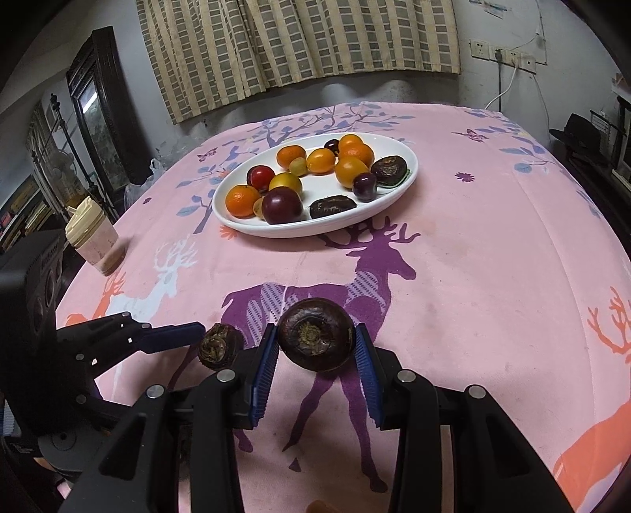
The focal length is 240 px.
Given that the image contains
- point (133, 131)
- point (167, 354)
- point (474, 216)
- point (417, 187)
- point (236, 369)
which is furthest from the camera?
point (133, 131)

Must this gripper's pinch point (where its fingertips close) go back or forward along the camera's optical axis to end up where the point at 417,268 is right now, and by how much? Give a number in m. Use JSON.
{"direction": "forward", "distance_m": 0.052}

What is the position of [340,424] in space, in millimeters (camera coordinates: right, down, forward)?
(14, 92, 122)

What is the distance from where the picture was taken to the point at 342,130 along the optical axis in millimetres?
418

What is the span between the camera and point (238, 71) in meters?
0.728

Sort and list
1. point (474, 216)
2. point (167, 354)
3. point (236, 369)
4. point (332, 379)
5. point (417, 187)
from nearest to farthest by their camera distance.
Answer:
point (236, 369) < point (332, 379) < point (167, 354) < point (474, 216) < point (417, 187)

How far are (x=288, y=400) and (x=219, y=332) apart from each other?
2.78 inches

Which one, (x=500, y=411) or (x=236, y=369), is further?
(x=236, y=369)

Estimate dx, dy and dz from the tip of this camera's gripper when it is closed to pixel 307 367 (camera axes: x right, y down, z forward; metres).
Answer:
(-0.006, 0.014, -0.012)

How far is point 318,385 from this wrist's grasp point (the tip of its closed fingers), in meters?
0.040

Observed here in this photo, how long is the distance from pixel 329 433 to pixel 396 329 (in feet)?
0.262

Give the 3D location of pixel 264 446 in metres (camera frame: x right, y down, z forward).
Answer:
(-0.033, 0.111, 0.119)

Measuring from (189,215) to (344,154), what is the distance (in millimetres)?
247

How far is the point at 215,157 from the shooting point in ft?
1.635

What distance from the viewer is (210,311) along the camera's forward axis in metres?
0.202

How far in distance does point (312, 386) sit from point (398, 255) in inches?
4.81

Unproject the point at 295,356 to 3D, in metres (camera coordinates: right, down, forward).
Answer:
(-0.011, 0.043, 0.115)

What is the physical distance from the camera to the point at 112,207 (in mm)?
1399

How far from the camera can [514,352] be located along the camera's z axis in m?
0.115

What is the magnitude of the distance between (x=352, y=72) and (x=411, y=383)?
1.030m

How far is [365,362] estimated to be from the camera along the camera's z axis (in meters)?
0.097

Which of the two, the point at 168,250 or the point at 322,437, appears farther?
the point at 168,250

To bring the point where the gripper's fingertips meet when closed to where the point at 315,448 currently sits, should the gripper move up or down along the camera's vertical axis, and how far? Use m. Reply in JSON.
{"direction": "down", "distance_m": 0.069}

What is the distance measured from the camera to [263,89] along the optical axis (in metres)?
0.754

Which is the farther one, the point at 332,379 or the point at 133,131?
the point at 133,131

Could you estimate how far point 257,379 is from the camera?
0.078 m

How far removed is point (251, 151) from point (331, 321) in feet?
1.515
